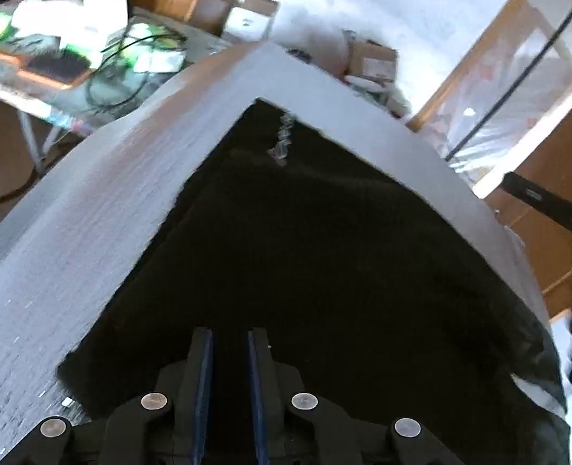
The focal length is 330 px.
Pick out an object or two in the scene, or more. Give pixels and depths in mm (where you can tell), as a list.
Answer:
- black garment (343, 284)
- silvery textured cover (48, 284): 132 mm
- cluttered side table (119, 106): 426 mm

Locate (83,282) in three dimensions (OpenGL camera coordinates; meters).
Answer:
(-0.101, -0.025, -0.143)

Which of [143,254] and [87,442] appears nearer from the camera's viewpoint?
[87,442]

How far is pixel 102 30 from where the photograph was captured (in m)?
0.41

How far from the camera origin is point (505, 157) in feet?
5.64

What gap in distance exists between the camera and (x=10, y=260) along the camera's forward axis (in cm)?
13.1

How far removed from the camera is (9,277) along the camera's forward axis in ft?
0.41

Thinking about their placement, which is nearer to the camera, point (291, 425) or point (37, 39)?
point (291, 425)

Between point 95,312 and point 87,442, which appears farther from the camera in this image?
point 95,312

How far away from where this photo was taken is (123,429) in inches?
2.18

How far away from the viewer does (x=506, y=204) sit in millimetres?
1664

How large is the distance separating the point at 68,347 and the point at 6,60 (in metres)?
0.56

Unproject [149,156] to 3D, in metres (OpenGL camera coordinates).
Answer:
(-0.096, 0.056, -0.218)

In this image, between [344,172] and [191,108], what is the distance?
0.15 metres

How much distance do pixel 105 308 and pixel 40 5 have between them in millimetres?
651

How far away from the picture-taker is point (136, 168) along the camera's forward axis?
0.20m

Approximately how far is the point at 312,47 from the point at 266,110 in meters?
1.21

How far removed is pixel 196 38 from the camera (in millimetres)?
727
